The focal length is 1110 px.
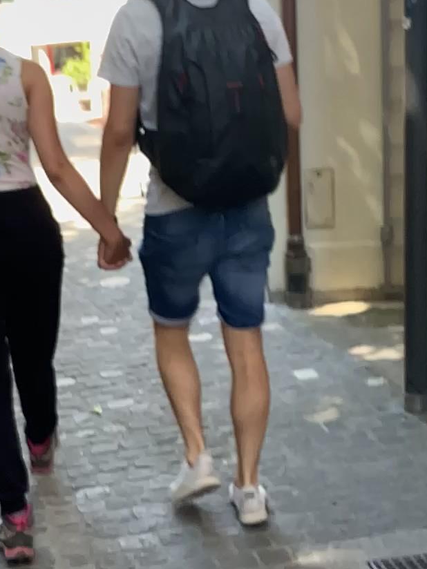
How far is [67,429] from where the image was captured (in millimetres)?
4242

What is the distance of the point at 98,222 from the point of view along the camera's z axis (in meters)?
3.02

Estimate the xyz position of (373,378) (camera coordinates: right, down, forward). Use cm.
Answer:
(66, 39, 463)

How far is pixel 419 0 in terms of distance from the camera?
3.88 metres

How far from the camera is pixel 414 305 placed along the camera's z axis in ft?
13.4

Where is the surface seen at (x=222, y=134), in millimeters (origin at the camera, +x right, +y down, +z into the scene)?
(22, -369, 2823)

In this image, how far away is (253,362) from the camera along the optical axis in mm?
3242

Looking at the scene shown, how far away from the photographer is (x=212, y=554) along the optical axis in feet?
10.2

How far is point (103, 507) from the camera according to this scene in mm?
3468

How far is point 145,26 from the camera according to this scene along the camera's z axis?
2934 millimetres

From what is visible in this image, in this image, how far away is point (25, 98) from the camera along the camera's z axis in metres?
3.07
